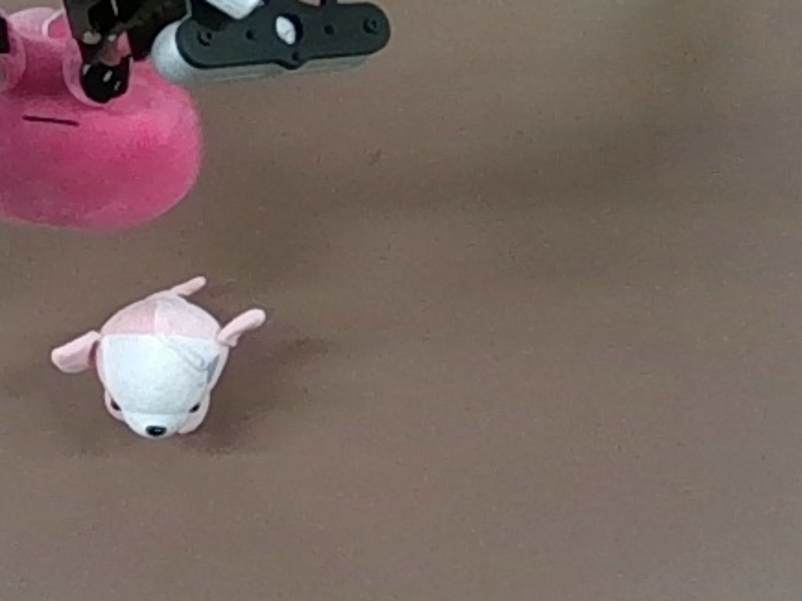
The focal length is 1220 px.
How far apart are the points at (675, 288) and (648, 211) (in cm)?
8.3
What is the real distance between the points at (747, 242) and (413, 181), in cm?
32.0
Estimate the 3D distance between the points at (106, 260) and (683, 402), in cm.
54.8
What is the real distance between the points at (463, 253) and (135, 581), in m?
0.433
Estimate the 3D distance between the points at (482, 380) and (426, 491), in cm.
11.7
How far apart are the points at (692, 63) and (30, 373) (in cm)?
72.7
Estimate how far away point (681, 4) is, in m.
1.254
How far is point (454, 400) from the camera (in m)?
1.107
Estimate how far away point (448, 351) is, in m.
1.120
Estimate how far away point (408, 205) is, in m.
1.174
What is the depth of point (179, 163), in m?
0.817
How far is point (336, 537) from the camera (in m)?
1.065
